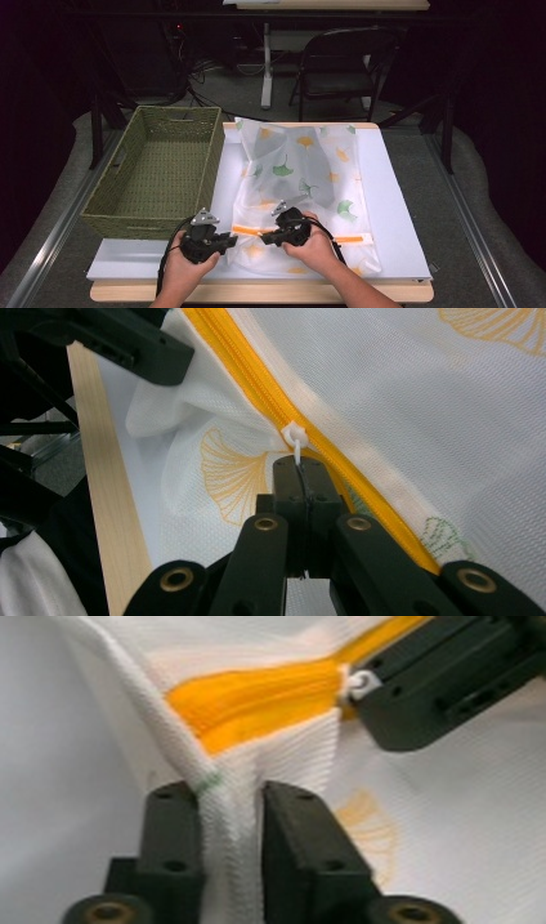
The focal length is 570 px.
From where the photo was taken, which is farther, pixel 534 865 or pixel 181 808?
pixel 534 865

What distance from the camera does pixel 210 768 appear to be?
0.103m

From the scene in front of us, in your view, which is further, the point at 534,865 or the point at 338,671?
the point at 534,865

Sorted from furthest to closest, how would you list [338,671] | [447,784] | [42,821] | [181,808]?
1. [447,784]
2. [338,671]
3. [42,821]
4. [181,808]

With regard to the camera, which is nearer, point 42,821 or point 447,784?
point 42,821

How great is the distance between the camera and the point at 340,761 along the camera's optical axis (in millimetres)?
182

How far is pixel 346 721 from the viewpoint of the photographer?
18.2cm

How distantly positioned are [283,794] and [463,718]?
0.242ft

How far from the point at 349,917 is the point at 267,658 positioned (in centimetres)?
10.1

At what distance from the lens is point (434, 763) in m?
0.201

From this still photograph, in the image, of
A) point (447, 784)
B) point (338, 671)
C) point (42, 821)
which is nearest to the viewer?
point (42, 821)

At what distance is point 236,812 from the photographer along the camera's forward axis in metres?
0.101

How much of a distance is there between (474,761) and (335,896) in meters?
0.144

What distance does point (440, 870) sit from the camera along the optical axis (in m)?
0.187

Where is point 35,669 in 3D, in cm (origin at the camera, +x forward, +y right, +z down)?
(16.3, -7.0, -3.0)

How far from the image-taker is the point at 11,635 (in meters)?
0.165

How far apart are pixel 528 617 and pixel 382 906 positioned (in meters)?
0.103

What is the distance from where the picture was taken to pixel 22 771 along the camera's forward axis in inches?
5.78

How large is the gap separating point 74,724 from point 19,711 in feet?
0.052

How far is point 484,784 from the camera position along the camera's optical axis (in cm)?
20.7

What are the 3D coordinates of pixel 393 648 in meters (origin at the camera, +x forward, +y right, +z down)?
(0.159, 0.031, -0.031)

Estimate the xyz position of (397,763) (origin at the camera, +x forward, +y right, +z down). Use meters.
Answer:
(0.195, 0.040, -0.002)

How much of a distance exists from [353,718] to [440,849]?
0.169ft
